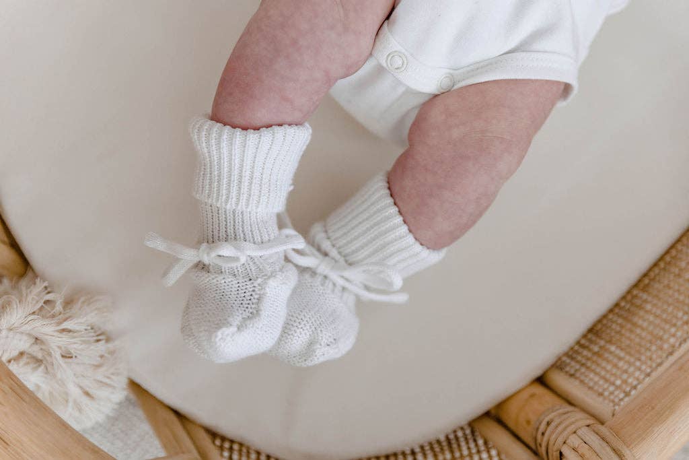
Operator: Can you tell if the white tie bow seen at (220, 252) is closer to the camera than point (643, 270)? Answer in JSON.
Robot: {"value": true}
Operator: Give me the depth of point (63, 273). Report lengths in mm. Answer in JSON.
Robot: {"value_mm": 550}
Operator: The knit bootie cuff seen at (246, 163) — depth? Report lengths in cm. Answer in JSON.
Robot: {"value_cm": 46.4}
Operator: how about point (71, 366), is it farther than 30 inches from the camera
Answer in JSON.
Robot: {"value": false}
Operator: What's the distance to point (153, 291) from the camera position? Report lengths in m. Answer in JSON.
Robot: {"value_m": 0.559}
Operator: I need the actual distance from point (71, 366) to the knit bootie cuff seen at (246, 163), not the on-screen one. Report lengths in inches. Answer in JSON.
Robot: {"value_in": 5.8}
